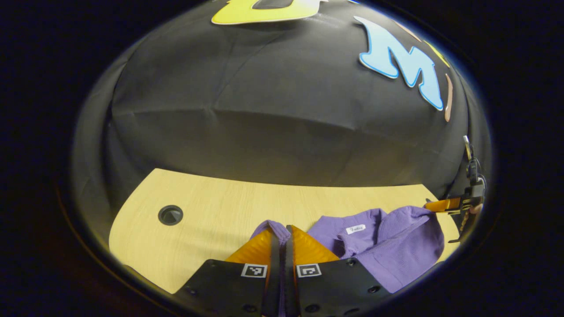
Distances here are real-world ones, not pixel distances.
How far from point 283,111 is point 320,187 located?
0.245 metres

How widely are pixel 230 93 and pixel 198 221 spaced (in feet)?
0.951

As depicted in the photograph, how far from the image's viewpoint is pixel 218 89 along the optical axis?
24.0cm

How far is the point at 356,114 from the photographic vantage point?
270mm

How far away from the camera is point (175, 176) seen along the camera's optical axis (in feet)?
0.931

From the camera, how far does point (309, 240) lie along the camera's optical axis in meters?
0.107

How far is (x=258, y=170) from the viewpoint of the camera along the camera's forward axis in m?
0.343

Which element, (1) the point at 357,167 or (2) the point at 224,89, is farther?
(1) the point at 357,167

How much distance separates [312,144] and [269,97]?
0.149 meters

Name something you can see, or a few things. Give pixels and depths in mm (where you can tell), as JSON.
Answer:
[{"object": "purple garment", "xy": [387, 246]}, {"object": "white neck label", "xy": [355, 229], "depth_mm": 240}]

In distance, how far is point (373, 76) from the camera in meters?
0.219

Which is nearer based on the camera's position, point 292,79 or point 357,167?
point 292,79

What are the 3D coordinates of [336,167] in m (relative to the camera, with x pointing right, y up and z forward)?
(0.142, -0.017, 0.345)

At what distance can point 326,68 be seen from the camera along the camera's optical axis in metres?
0.228

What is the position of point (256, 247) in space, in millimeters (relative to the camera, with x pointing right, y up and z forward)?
(-20, -77, 91)

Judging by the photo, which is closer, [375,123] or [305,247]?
[305,247]

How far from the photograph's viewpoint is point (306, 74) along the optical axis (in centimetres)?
23.7

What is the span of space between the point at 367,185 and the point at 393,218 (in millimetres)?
184
